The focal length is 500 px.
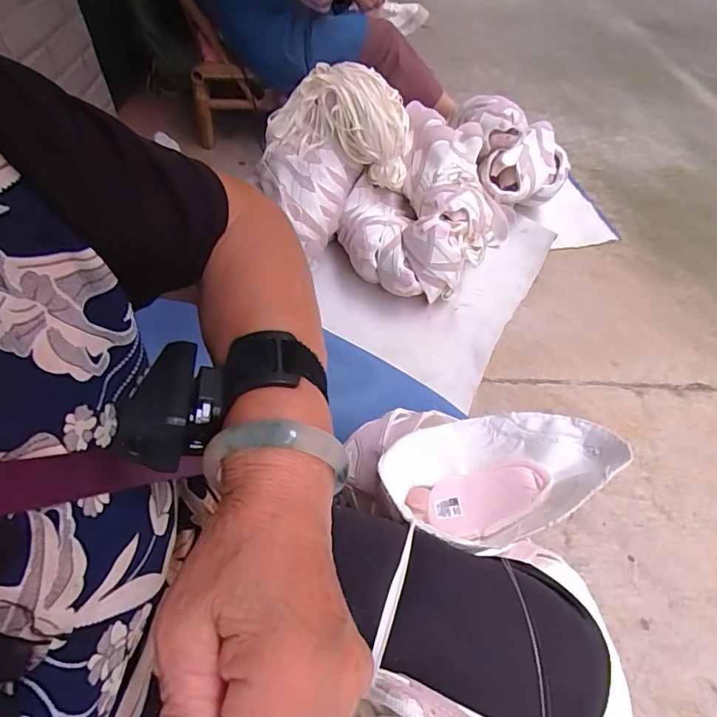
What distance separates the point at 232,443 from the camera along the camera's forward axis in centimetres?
21.1

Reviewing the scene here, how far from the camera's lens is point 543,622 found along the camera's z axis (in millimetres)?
333

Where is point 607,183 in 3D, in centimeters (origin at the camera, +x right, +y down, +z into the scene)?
(77.1, -54.0, 153.8)

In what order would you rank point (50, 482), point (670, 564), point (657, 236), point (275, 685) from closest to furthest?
point (275, 685) < point (50, 482) < point (670, 564) < point (657, 236)

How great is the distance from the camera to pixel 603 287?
1.230m

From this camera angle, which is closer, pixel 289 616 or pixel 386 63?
pixel 289 616

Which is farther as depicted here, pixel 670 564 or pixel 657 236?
pixel 657 236

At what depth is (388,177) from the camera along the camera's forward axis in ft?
3.623

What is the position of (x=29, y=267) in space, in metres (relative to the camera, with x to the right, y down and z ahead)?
(-0.135, -0.037, 0.204)

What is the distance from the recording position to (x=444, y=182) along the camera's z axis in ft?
3.581

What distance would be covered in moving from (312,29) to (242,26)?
0.174 m

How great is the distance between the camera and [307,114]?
1.035 m

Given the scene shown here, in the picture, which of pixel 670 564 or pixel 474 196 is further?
pixel 474 196

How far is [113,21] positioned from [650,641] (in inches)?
81.23

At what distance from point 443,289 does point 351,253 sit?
0.232m

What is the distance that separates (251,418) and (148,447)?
52 millimetres

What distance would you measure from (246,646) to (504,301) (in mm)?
1087

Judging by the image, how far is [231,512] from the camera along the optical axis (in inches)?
7.35

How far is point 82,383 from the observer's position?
224mm

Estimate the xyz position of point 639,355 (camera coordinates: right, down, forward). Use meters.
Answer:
(0.605, -0.007, 1.071)

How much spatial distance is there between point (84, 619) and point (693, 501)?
968 mm

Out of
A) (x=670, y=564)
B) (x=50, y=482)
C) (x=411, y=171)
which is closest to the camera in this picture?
(x=50, y=482)

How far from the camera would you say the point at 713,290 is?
124.4 cm
